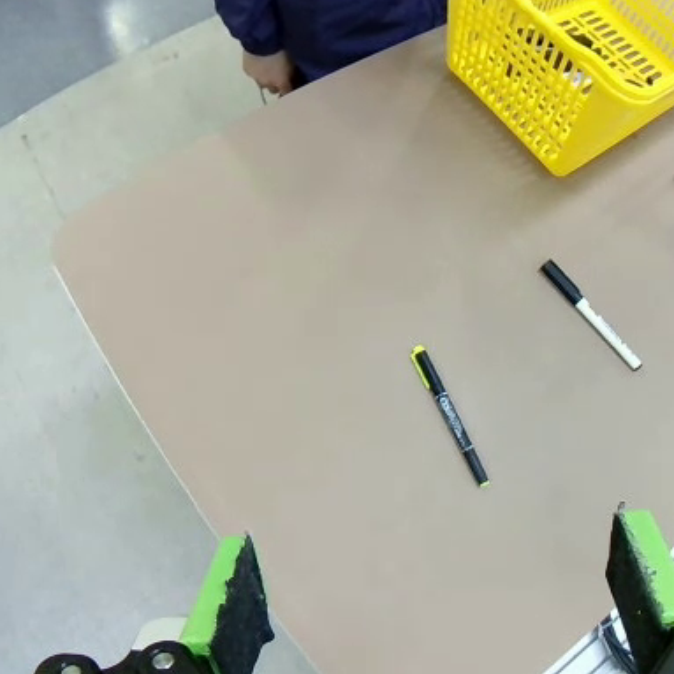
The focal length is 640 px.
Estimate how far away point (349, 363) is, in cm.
55.2
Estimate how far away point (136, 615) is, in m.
1.23
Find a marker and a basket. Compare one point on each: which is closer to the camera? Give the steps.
Marker: pixel (592, 315), depth ≈ 59.3 cm
Basket: pixel (615, 13), depth ≈ 73.8 cm
Compare the depths: 59.3 < 73.8
Answer: marker
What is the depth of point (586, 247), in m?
0.62
